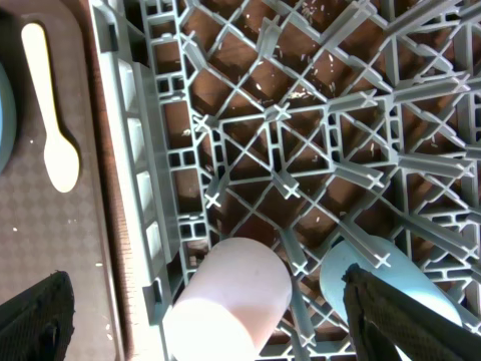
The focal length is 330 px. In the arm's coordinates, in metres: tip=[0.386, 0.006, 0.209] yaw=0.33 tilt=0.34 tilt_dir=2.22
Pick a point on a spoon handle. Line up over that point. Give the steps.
Spoon handle: at (32, 34)
Spot straight below the gripper: (227, 195)
Offset right in the image ≈ -0.185 m
Offset up in the image ≈ 0.147 m
Image right, in the arm's axes = (cos(yaw), sin(yaw)) = (cos(0.33), sin(0.33)) = (0.946, 0.324)
Image up, in the arm's axes = (-sin(yaw), cos(yaw)) = (-0.324, 0.946)
Move = offset right * image right + offset up * image up = -0.185 * (0.946, 0.324) + 0.147 * (-0.324, 0.946) = (-0.223, 0.079) m
Goal = tip + move = (0.386, 0.006) + (-0.223, 0.079) = (0.163, 0.085) m
Length of the move = sqrt((-0.223)^2 + 0.079^2) = 0.237 m
Already lined up (within 0.02 m)? 0.237 >= 0.02, so no
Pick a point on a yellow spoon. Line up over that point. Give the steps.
Yellow spoon: at (61, 155)
Spot straight below the gripper: (227, 195)
Offset right in the image ≈ -0.162 m
Offset up in the image ≈ 0.033 m
Image right, in the arm's axes = (cos(yaw), sin(yaw)) = (cos(0.33), sin(0.33)) = (0.946, 0.324)
Image up, in the arm's axes = (-sin(yaw), cos(yaw)) = (-0.324, 0.946)
Move = offset right * image right + offset up * image up = -0.162 * (0.946, 0.324) + 0.033 * (-0.324, 0.946) = (-0.164, -0.021) m
Goal = tip + move = (0.386, 0.006) + (-0.164, -0.021) = (0.222, -0.015) m
Length of the move = sqrt((-0.164)^2 + (-0.021)^2) = 0.165 m
Already lined up (within 0.02 m)? 0.165 >= 0.02, so no
